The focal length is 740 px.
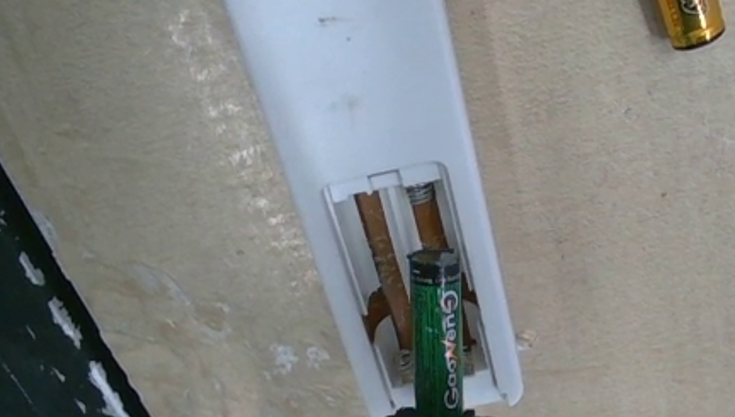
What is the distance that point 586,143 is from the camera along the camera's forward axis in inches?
6.09

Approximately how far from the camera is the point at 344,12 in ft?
0.411

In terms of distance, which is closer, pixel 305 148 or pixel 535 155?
pixel 305 148

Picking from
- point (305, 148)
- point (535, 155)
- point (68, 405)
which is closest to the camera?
point (305, 148)

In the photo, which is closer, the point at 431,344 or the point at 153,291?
the point at 431,344

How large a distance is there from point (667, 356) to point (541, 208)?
0.055 meters

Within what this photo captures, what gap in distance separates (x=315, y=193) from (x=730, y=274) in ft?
0.331

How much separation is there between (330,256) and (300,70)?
0.120ft

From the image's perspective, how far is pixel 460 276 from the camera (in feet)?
0.487

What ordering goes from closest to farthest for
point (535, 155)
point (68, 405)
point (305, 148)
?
point (305, 148), point (535, 155), point (68, 405)

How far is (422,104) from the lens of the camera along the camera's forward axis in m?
0.132

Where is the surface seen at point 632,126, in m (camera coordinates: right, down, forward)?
(0.056, -0.017, 0.152)

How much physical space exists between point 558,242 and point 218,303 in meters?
0.080

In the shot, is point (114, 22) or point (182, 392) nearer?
point (114, 22)

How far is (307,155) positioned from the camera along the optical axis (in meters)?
0.136

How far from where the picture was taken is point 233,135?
0.158m

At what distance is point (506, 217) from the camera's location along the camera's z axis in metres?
0.163

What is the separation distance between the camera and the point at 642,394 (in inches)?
7.19

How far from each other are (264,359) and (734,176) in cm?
11.8

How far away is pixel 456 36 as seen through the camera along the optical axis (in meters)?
0.147

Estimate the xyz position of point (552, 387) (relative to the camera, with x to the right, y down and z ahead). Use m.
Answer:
(0.047, 0.046, 0.183)

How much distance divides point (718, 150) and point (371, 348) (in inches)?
3.38

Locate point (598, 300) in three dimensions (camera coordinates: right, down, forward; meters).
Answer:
(0.055, 0.022, 0.171)
